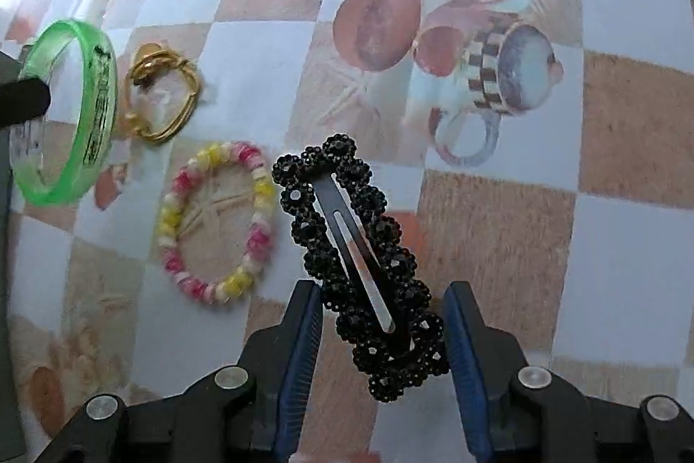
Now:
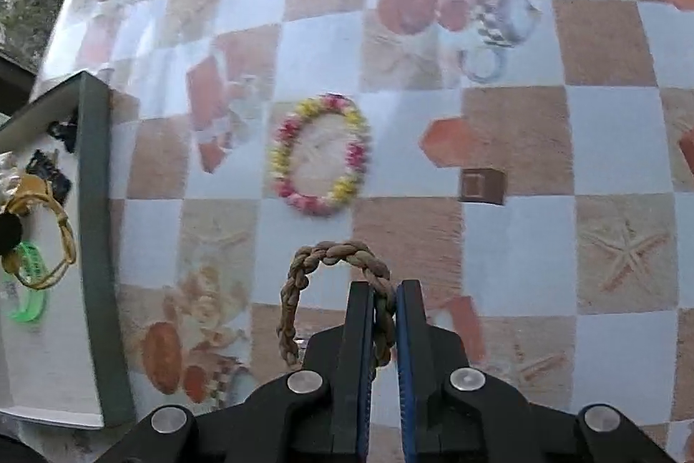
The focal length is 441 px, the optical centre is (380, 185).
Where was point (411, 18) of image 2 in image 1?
[377, 45]
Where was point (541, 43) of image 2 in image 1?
[556, 118]
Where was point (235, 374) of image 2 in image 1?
hidden
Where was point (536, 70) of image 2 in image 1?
[540, 160]
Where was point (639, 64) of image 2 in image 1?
[686, 174]
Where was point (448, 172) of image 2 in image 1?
hidden
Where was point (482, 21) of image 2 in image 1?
[477, 68]
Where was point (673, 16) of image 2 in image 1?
out of view
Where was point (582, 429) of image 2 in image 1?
on the gripper
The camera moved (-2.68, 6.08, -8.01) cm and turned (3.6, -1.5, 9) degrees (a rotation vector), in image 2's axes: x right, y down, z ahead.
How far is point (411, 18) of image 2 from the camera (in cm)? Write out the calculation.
Match in image 1: (377, 45)
Lens distortion: too large to triangulate
Estimated depth: about 28.4 cm
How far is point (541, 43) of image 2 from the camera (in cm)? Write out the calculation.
Match in image 1: (556, 118)
Lens distortion: too large to triangulate
Estimated depth: about 25.7 cm
